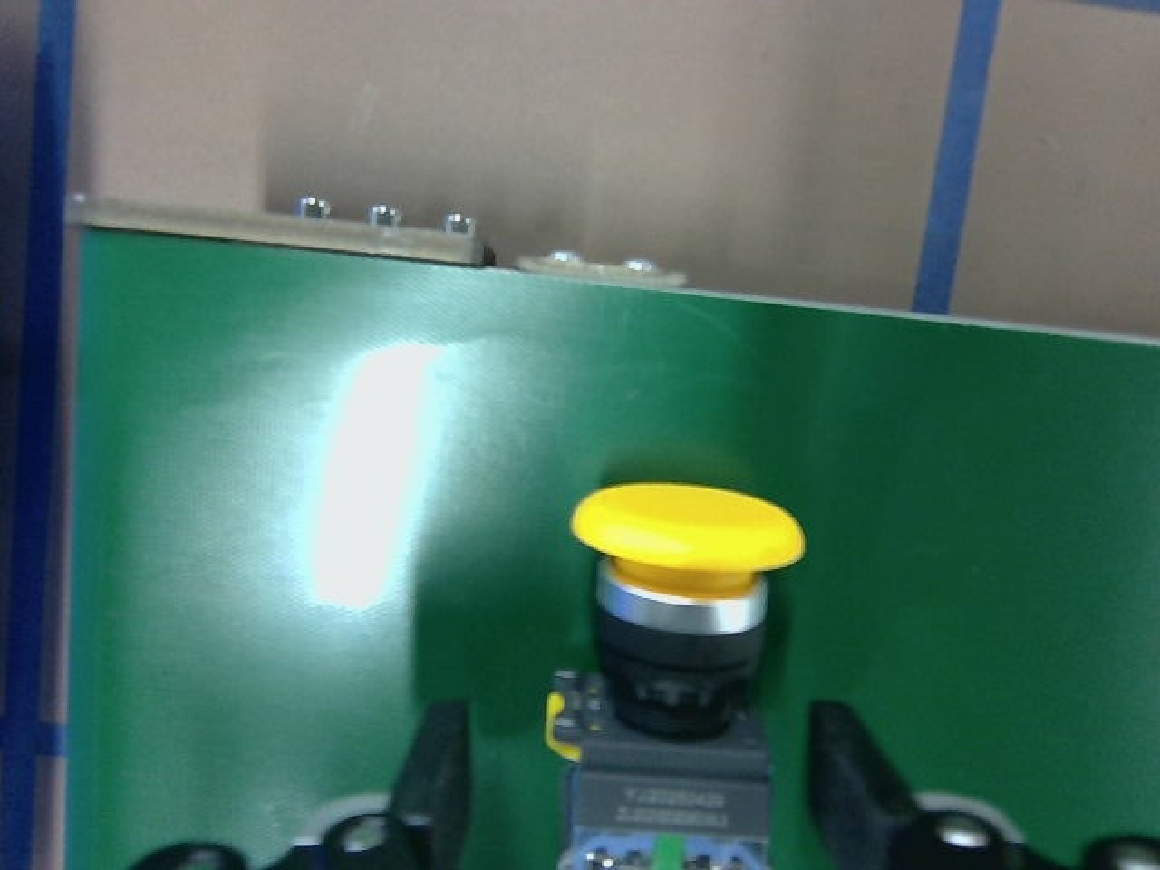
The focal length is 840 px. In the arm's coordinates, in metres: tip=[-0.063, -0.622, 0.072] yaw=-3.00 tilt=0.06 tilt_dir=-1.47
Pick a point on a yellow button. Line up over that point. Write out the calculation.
Yellow button: at (682, 539)
Where the gripper would land: (650, 739)
Error right in the image: about 0.006 m
Error up in the image: about 0.041 m
Image right, in the arm's axes = (cos(yaw), sin(yaw)) = (cos(-3.00), sin(-3.00)) = (-0.990, -0.141)
Image up, in the arm's axes = (-sin(yaw), cos(yaw)) = (0.141, -0.990)
Move = error right * image right + error up * image up = 0.006 * (-0.990, -0.141) + 0.041 * (0.141, -0.990) = (0.000, -0.041) m
Goal = tip + move = (-0.063, -0.622) + (0.000, -0.041) = (-0.063, -0.663) m
Length of the move = sqrt(0.000^2 + (-0.041)^2) = 0.041 m
Lined up already (within 0.02 m)? 0.041 >= 0.02, so no
